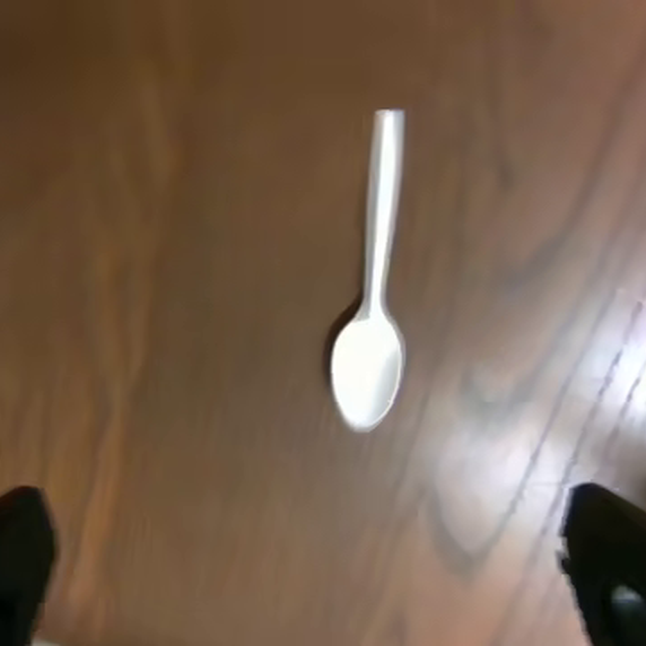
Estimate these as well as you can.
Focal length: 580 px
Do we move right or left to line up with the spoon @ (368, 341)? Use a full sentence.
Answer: The side of the gripper that the spoon @ (368, 341) is on is the right.
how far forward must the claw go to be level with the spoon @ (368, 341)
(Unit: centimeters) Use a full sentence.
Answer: Projected onto the approach axis, the distance from the fingertips to the spoon @ (368, 341) comes to 21 cm.
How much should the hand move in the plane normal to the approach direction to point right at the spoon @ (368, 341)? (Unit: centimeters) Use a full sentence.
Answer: To line the gripper up with the spoon @ (368, 341) in its own frame, it should move 4 cm right and 7 cm down.
